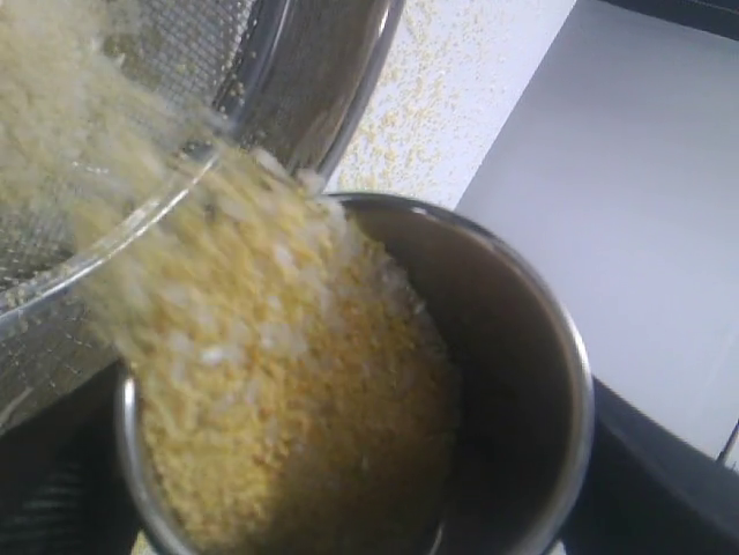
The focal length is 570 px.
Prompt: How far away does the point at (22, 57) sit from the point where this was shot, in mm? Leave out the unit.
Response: 148

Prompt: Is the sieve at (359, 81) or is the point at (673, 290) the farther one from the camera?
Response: point at (673, 290)

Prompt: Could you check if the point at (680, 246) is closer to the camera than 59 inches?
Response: yes

